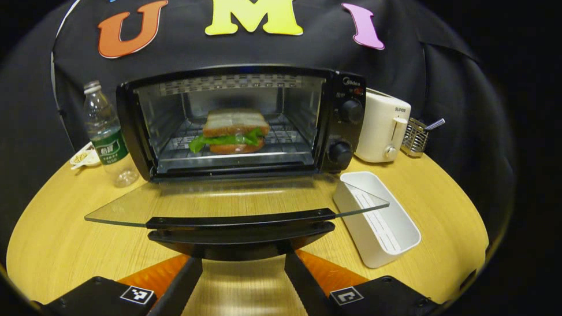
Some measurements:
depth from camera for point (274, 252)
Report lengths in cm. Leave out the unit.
11.3
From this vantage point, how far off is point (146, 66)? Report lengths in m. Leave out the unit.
0.423
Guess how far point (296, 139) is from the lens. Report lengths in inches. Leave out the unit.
12.3
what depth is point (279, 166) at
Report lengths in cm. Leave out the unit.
25.8
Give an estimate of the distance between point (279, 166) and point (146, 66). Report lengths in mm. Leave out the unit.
595
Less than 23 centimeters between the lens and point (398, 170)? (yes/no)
No.
